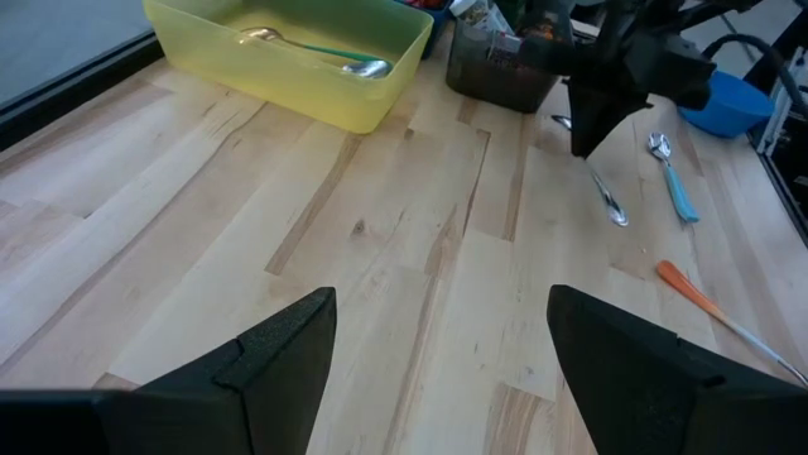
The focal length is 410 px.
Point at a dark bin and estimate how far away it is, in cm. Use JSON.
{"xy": [486, 76], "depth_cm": 48.0}
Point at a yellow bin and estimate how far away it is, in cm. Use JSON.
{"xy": [296, 76], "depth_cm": 38.3}
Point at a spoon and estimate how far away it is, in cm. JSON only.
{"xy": [658, 139], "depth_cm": 51.0}
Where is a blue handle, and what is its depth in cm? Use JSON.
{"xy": [686, 210], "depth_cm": 42.2}
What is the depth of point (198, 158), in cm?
34.8
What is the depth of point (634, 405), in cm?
7.3
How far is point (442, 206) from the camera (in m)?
0.368
